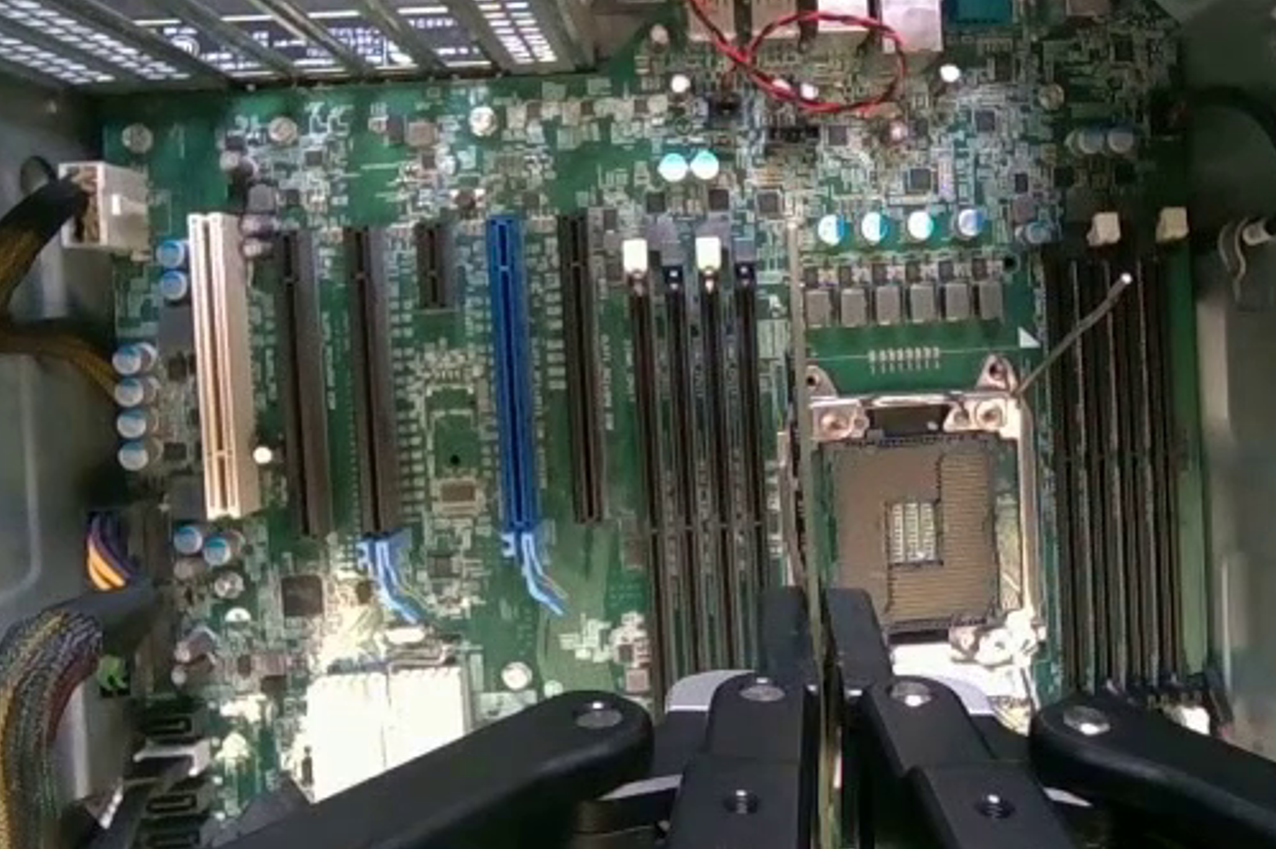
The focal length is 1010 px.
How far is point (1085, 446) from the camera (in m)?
0.31
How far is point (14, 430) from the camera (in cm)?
26.0
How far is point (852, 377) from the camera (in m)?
0.30
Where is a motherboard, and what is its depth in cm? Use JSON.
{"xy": [528, 372], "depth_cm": 29.8}
